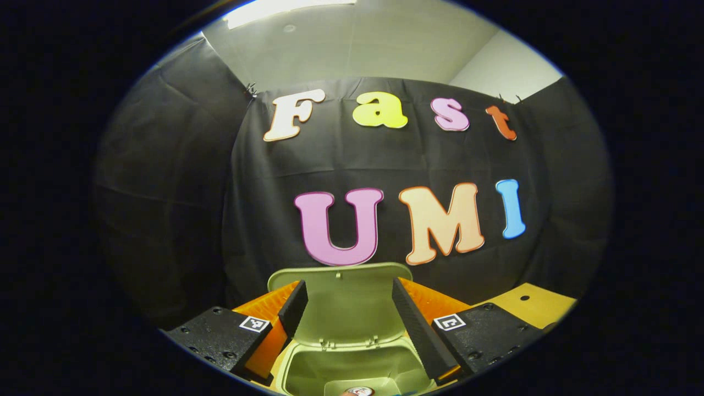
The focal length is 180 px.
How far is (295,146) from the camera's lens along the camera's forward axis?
24.21 inches

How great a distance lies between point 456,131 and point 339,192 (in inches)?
22.82

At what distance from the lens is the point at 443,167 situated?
0.586 m

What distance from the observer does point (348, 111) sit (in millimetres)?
630

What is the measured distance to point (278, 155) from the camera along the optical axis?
0.614 meters

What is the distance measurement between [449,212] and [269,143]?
2.465ft

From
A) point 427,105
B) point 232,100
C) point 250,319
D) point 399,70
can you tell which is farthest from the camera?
point 399,70

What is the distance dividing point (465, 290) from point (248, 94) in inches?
54.92

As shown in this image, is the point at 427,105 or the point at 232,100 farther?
the point at 427,105

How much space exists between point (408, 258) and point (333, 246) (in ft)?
0.848

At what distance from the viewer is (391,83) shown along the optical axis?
65.9 centimetres

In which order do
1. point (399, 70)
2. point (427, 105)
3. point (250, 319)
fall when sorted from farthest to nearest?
point (399, 70), point (427, 105), point (250, 319)

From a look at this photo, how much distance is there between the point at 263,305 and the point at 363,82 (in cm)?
92.7

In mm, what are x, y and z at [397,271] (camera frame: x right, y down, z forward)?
(54, 93, 183)

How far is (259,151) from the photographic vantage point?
2.028 ft

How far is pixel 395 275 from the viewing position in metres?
0.182

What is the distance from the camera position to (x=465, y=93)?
630 mm

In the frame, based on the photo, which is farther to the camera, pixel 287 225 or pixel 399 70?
pixel 399 70

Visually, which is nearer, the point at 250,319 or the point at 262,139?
the point at 250,319

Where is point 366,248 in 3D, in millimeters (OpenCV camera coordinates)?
(48, 177, 554)

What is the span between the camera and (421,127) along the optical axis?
0.619 meters

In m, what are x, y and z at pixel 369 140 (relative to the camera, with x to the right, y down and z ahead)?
(0.066, -0.250, 0.610)

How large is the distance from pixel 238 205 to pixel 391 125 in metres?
0.697
